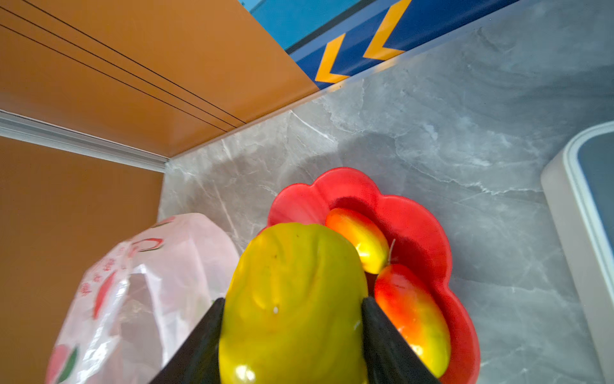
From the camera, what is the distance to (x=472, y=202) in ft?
0.691

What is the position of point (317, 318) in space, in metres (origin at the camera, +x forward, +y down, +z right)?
(0.077, 0.044, 0.006)

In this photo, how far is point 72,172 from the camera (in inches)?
22.25

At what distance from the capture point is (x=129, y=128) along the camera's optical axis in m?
0.539

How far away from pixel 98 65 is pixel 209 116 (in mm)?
184

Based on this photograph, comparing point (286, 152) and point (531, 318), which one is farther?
point (286, 152)

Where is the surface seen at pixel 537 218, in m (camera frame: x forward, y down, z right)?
(0.182, 0.026, 0.202)

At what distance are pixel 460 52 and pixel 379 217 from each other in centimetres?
19.7

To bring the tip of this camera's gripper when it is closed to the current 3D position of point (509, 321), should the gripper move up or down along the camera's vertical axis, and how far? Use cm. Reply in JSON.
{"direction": "down", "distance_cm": 5.7}

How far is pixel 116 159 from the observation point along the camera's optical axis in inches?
25.14

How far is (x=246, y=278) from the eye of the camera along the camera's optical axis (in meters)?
0.091

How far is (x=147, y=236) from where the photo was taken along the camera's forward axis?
30.0cm

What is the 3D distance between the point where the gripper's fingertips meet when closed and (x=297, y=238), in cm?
2.8

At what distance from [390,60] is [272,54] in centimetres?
16.9

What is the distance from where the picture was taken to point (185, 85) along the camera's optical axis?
38.3 cm

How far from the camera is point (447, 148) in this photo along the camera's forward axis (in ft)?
0.760

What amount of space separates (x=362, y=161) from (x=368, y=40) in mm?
152

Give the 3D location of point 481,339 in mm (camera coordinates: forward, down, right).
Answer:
(190, 127, 161)

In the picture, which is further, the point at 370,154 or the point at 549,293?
the point at 370,154

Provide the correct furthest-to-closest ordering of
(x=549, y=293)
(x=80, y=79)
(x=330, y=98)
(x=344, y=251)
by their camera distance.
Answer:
(x=80, y=79), (x=330, y=98), (x=549, y=293), (x=344, y=251)

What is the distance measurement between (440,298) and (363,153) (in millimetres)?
172

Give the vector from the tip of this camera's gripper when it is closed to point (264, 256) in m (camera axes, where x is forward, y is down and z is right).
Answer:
(0.000, -0.022, -0.014)

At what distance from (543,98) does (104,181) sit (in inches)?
34.90

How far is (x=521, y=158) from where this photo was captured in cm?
19.5

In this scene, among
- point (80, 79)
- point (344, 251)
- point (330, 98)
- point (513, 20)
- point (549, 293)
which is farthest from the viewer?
point (80, 79)

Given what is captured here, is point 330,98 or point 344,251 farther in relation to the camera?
point 330,98

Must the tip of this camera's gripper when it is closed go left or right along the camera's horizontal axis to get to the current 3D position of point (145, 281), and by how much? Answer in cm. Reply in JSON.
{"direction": "left", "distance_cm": 16.2}
